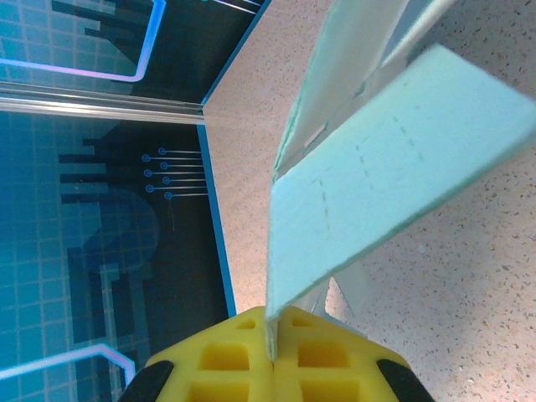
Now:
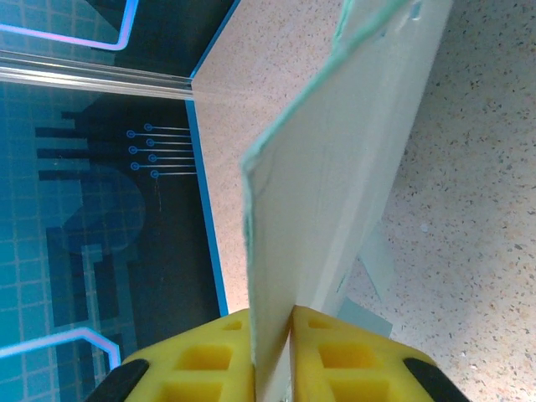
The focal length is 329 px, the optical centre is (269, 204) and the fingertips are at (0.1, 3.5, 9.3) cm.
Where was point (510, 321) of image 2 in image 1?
[501, 336]
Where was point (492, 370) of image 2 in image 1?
[487, 383]
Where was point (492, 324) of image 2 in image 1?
[485, 340]
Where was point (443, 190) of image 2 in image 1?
[437, 215]
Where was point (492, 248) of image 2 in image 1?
[483, 268]
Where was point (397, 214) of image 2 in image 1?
[396, 236]
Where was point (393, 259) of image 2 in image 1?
[393, 278]
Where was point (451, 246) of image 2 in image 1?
[446, 267]
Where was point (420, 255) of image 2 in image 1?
[419, 275]
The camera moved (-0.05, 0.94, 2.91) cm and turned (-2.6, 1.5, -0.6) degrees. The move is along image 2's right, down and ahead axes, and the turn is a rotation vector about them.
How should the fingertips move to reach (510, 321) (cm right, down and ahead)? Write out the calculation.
In image 1: (501, 336)
Lens distortion: small
Corrected for the turn = (501, 336) rotated by (2.6, -1.5, 0.6) degrees = (483, 319)
Parallax in x = 483 - 510 = -27 px
Pixels from centre = 483 - 269 = 214 px
Depth = (focal length * move right - pixels from centre * move ahead) / parallax = (329 * (-0.05) - 214 * 2.91) / (-27) = (-16.45 - 622.74) / (-27) = -639.19 / (-27) = 23.7 cm
Right of the camera ≈ 17.6 cm
Down from the camera ≈ 8.5 cm
From the fingertips = (right, down, depth) - fingertips = (17.6, 8.5, 23.7) - (0.1, 3.5, 9.3) = (17.5, 5.0, 14.4) cm
Between the fingers? no
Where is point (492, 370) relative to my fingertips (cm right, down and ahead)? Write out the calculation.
In image 1: (487, 383)
Lens distortion: small
Corrected for the turn = (487, 383) rotated by (2.6, -1.5, 0.6) degrees = (468, 363)
Parallax in x = 468 - 492 = -24 px
Pixels from centre = 468 - 269 = 199 px
Depth = (focal length * move right - pixels from centre * move ahead) / parallax = (329 * (-0.05) - 199 * 2.91) / (-24) = (-16.45 - 579.09) / (-24) = -595.54 / (-24) = 24.8 cm
Right of the camera ≈ 17.0 cm
Down from the camera ≈ 12.7 cm
From the fingertips = (right, down, depth) - fingertips = (17.0, 12.7, 24.8) - (0.1, 3.5, 9.3) = (16.9, 9.2, 15.5) cm
Between the fingers? no
